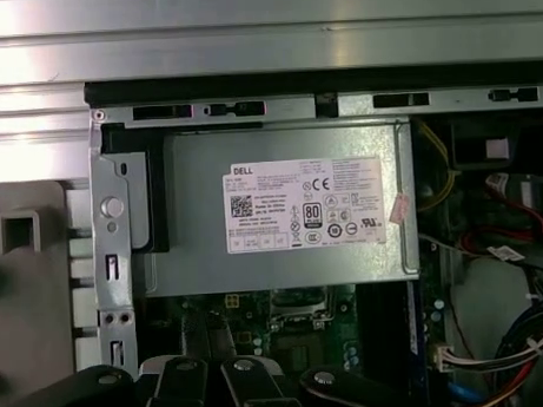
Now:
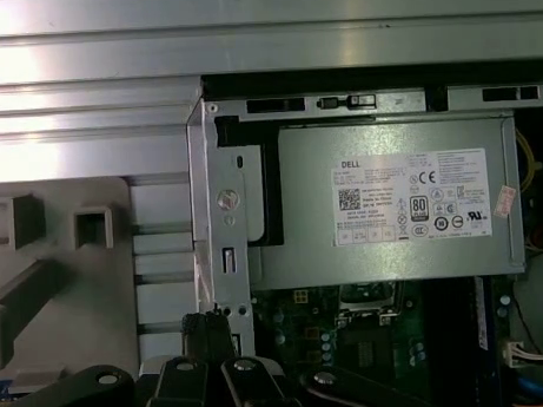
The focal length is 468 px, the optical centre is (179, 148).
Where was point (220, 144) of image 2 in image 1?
[104, 151]
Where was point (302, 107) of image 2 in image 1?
[188, 114]
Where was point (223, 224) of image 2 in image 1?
[106, 231]
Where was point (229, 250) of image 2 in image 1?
[112, 257]
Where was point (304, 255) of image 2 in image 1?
[195, 262]
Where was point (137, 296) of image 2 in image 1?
[72, 300]
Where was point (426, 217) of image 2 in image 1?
[320, 224]
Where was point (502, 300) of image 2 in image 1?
[436, 304]
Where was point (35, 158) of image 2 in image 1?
out of view
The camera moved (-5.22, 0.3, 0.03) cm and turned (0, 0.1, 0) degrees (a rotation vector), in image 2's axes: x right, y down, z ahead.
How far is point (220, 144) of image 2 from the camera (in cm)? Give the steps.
Same point in image 1: (104, 151)
Lens distortion: small
Corrected for the turn = (104, 151) rotated by (0, -0.1, 0) degrees = (103, 151)
Parallax in x = 103 - 220 = -117 px
Pixels from centre = 103 - 179 = -76 px
Depth = (focal length * move right - pixels from centre * move ahead) / parallax = (468 * (-5.22) - (-76) * 0.03) / (-117) = (-2442.96 - (-2.28)) / (-117) = -2440.68 / (-117) = 20.9 cm
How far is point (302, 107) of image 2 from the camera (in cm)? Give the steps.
Same point in image 1: (188, 114)
Lens distortion: small
Corrected for the turn = (188, 114) rotated by (0, -0.1, 0) degrees = (187, 114)
Parallax in x = 187 - 302 = -115 px
Pixels from centre = 187 - 179 = 8 px
Depth = (focal length * move right - pixels from centre * move ahead) / parallax = (468 * (-5.22) - 8 * 0.03) / (-115) = (-2442.96 - 0.24) / (-115) = -2443.2 / (-115) = 21.2 cm
